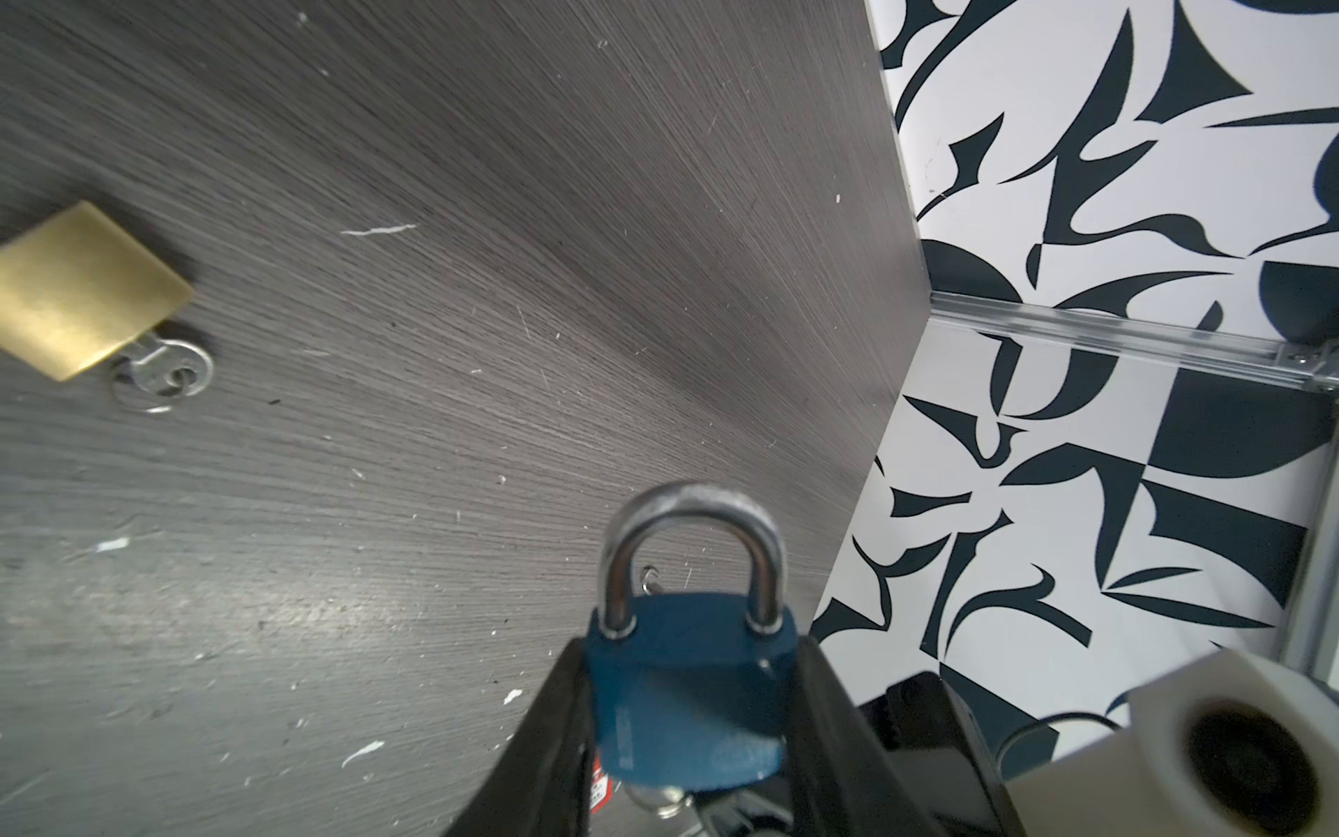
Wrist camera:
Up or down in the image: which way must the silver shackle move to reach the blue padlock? Down
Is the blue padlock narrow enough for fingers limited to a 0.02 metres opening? No
